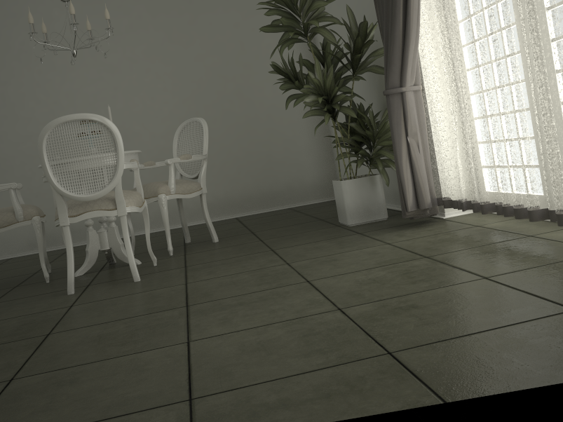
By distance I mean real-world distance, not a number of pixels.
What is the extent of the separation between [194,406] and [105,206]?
7.76ft

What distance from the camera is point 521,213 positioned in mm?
3185

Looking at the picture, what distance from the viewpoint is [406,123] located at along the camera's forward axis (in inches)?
161

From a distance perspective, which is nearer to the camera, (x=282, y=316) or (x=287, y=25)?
(x=282, y=316)

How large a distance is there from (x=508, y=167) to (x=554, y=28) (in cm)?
82

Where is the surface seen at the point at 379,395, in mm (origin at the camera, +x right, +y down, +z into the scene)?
(243, 454, 1576)

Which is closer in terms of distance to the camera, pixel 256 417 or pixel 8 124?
pixel 256 417

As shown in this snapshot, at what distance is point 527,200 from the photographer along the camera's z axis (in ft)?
10.0

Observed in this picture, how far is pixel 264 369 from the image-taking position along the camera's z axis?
192 centimetres

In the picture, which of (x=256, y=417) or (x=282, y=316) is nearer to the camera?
(x=256, y=417)

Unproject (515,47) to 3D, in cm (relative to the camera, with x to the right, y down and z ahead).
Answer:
(115, -80, 294)

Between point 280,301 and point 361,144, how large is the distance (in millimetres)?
2639

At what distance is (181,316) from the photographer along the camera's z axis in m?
2.77

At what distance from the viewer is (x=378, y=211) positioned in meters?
4.78

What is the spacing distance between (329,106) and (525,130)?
5.96 feet

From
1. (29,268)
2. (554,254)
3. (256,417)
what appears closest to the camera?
(256,417)

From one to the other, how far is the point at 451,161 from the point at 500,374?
250 cm

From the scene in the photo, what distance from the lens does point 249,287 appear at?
3.15 meters

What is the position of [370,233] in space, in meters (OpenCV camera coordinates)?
(0.61, 0.15, 4.25)

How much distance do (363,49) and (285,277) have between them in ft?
6.59

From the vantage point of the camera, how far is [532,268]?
101 inches

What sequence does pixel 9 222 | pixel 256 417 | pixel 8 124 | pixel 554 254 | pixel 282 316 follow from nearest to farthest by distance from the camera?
pixel 256 417 → pixel 282 316 → pixel 554 254 → pixel 9 222 → pixel 8 124

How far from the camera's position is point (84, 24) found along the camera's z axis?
22.1ft
